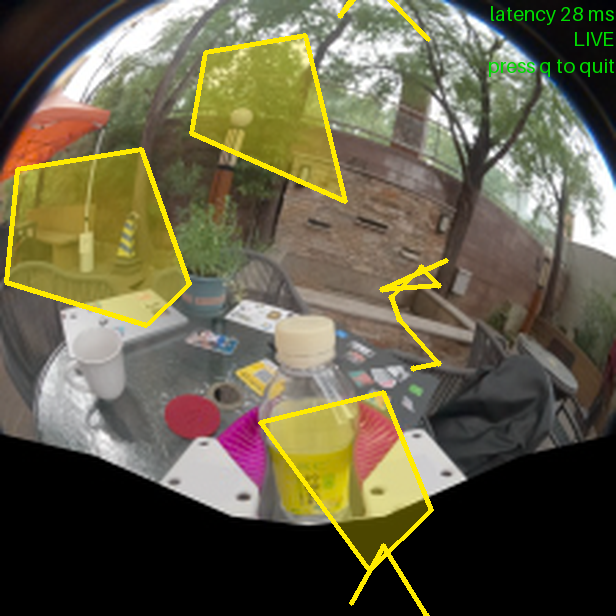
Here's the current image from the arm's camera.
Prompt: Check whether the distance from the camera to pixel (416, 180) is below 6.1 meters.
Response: Yes.

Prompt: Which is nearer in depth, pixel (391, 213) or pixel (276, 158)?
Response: Pixel (276, 158).

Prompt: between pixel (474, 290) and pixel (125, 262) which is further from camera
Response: Pixel (474, 290).

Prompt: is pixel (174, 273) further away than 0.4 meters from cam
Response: Yes.

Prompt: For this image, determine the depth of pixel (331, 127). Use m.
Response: 2.75 meters.

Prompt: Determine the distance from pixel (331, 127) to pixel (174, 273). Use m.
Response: 3.20 meters.

